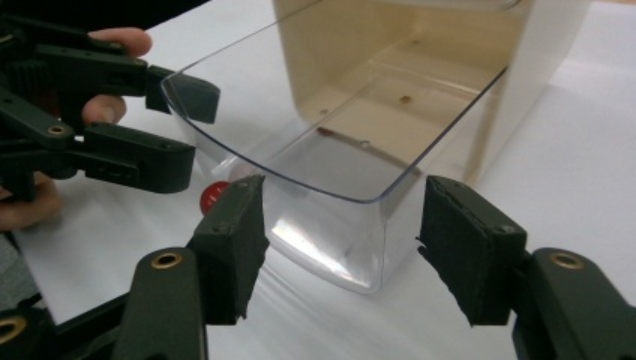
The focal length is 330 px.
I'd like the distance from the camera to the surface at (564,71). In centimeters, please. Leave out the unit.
25.2
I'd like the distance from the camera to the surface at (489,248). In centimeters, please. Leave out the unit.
6.4
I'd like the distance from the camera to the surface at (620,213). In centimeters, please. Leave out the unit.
16.2
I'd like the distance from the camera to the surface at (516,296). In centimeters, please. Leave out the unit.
6.4
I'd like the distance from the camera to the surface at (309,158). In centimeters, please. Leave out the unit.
21.9
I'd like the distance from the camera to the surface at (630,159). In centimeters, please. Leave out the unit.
18.4
